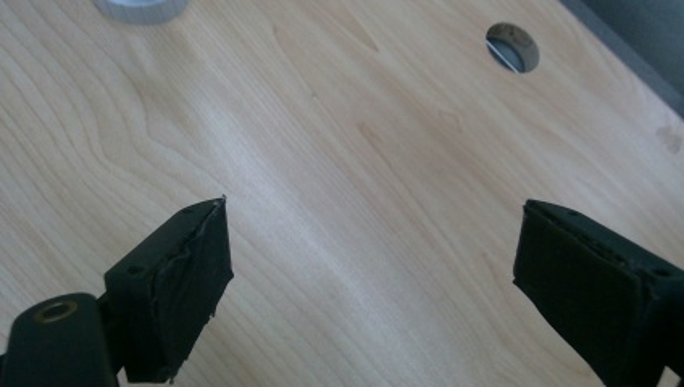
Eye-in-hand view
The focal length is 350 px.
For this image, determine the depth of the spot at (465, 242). Depth: 0.226m.
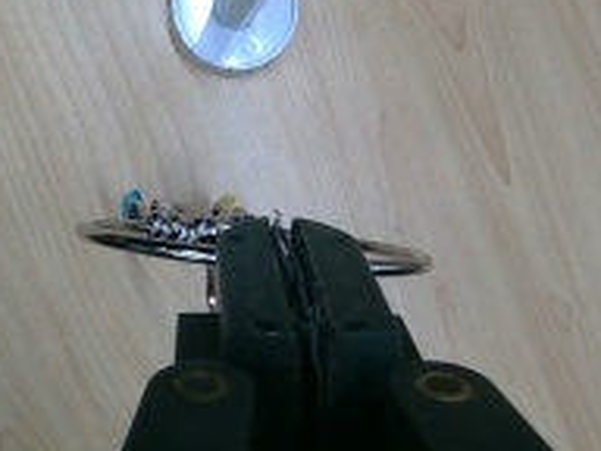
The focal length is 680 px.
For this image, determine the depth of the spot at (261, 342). Depth: 0.078m.
